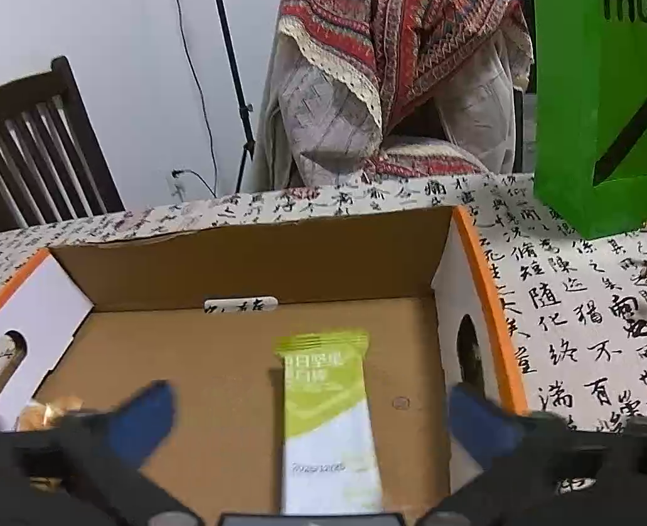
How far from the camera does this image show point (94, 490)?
0.06 metres

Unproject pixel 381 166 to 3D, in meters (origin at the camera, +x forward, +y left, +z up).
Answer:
(0.909, -0.114, 0.191)

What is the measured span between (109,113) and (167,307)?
103.9 cm

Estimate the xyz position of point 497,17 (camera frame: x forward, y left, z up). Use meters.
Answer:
(0.827, -0.363, 0.511)

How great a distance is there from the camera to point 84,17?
3.375 ft

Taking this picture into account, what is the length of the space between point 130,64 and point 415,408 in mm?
1395

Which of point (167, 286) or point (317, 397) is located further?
point (167, 286)

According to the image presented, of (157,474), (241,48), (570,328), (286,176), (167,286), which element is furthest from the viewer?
(241,48)

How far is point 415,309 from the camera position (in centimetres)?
31.8

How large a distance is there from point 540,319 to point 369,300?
0.12 metres

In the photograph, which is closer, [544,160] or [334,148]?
[544,160]

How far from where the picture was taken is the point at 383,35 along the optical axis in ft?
2.78

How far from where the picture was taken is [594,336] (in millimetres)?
265

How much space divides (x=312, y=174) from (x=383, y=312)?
649 mm

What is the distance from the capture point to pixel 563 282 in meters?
0.32

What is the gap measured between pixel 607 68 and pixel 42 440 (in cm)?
38.3

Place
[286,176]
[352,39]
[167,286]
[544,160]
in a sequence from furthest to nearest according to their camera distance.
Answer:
1. [286,176]
2. [352,39]
3. [544,160]
4. [167,286]

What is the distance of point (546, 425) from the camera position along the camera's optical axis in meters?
0.08

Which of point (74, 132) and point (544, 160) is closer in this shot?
point (544, 160)

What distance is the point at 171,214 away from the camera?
52.5 centimetres

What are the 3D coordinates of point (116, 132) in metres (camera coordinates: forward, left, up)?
(1.204, 0.587, 0.377)

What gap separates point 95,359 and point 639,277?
425 mm

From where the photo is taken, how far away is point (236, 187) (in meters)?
1.74
